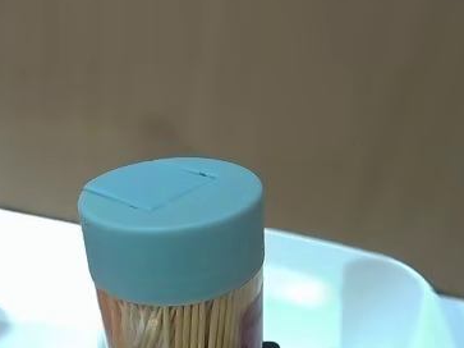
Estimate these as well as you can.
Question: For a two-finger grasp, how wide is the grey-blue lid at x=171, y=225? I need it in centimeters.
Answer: 4.2 centimeters

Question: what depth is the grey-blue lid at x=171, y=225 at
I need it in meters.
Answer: 0.107 meters

